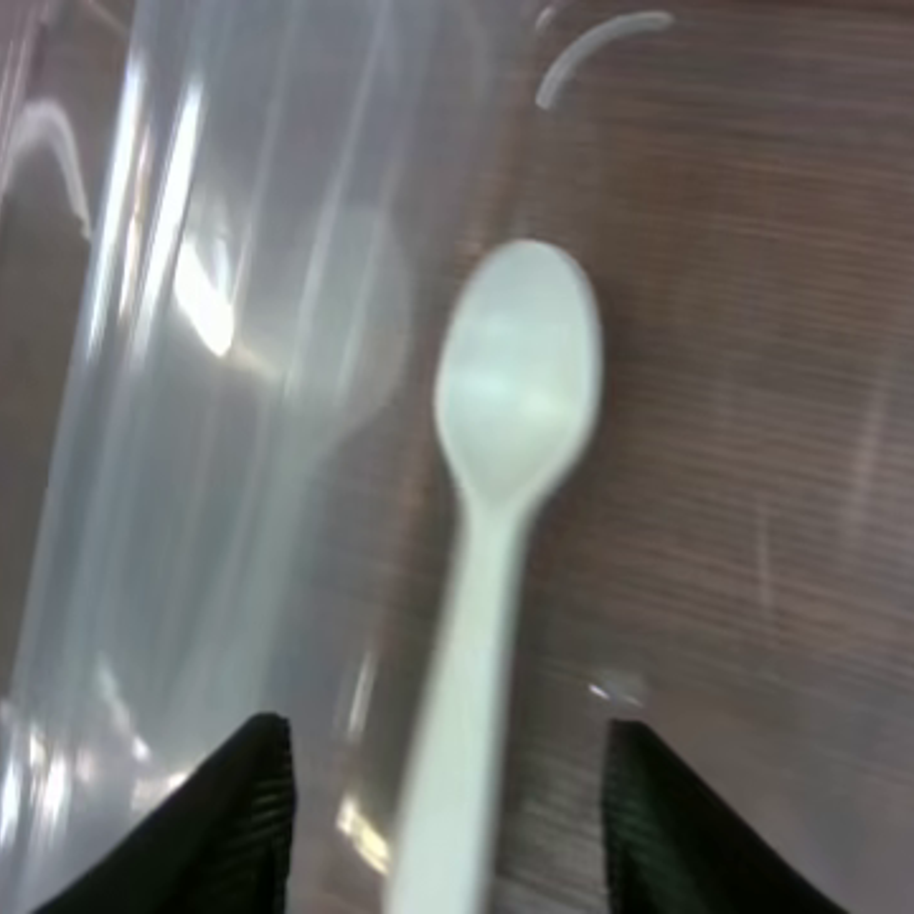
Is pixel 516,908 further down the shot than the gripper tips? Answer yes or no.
yes
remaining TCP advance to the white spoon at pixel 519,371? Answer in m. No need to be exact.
0.10
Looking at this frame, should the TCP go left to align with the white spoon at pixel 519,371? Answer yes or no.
no
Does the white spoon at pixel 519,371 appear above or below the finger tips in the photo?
above
